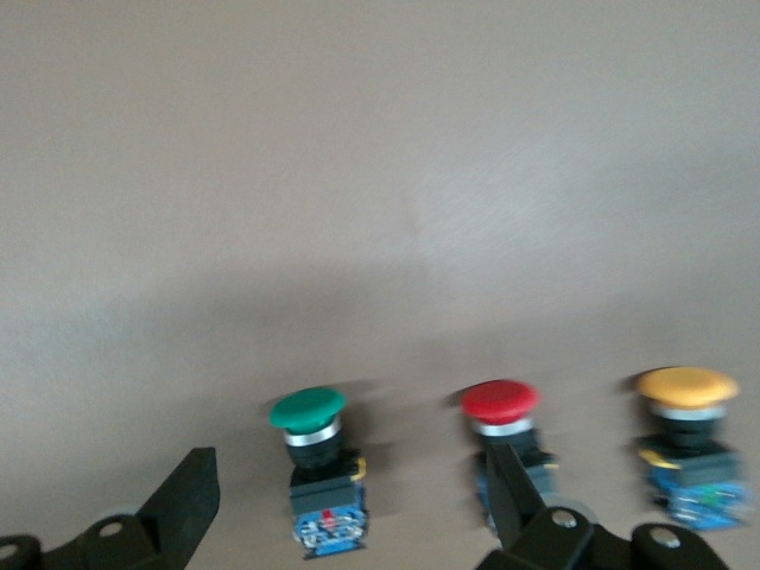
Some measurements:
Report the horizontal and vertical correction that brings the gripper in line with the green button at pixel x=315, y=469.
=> 0.9 inches to the left, then 1.6 inches down.
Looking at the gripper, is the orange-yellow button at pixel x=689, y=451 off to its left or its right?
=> Right.
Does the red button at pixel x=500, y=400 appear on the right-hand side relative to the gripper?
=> Yes.
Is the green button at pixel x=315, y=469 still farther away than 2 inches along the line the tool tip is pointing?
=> Yes.
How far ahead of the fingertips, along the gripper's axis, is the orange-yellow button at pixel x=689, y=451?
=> 2.6 inches.
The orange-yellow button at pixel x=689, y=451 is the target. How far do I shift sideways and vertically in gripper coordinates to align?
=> 6.7 inches to the right, then 1.3 inches down.
